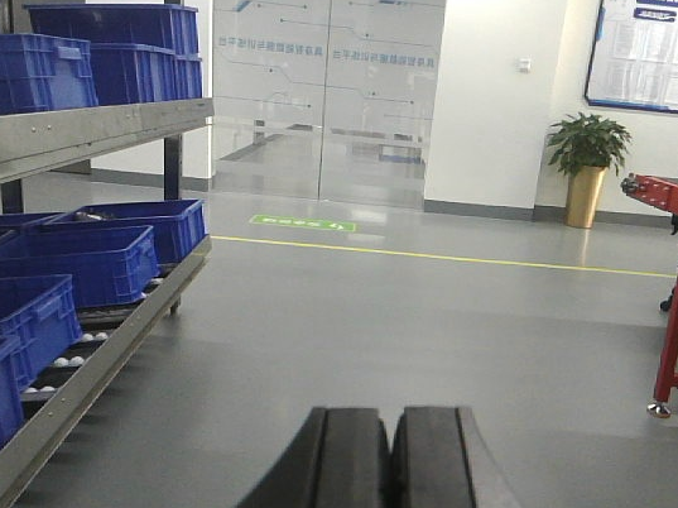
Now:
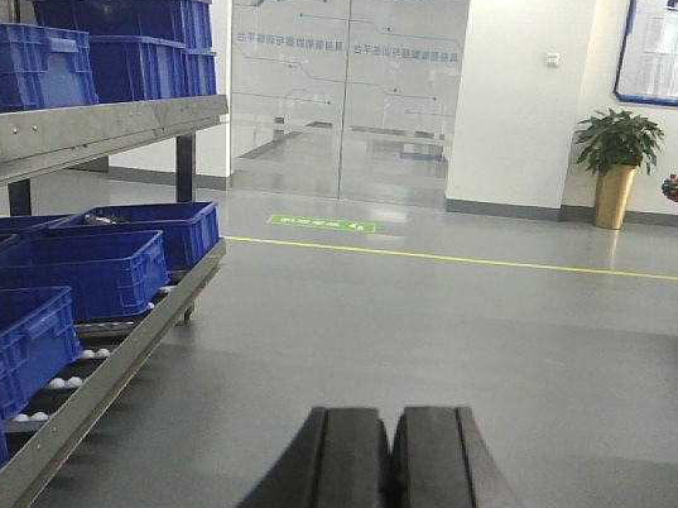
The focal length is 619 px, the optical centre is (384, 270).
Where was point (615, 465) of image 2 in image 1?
[576, 439]
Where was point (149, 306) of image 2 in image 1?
[142, 295]
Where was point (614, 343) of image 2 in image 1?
[580, 332]
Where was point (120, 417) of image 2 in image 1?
[114, 401]
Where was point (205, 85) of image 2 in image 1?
[192, 89]
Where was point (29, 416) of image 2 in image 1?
[38, 389]
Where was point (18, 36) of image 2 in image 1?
[31, 45]
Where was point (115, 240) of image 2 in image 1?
[108, 235]
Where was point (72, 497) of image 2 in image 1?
[73, 471]
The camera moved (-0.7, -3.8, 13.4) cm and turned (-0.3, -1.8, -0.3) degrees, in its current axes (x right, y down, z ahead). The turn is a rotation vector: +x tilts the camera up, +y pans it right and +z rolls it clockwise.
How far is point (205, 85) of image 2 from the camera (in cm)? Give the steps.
In image 1: (192, 89)
Lens distortion: small
Without the rotation = (192, 89) rotated by (0.3, 1.8, 0.3) degrees = (214, 86)
Disparity in x = 214 - 205 = 9 px, too small to triangulate
Depth ≈ 203.5 cm
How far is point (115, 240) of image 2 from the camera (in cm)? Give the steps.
In image 1: (108, 235)
Lens distortion: small
Without the rotation = (108, 235) rotated by (0.3, 1.8, 0.3) degrees = (131, 231)
Disparity in x = 131 - 115 = 16 px
Pixels from centre = 131 - 384 = -253 px
Depth = (focal length × move right - pixels from centre × move ahead) / disparity = (619 × (-0.7) - (-253) × 13.4) / 16 = (-433.3 - (-3390.2)) / 16 = 2956.9 / 16 = 184.8 cm
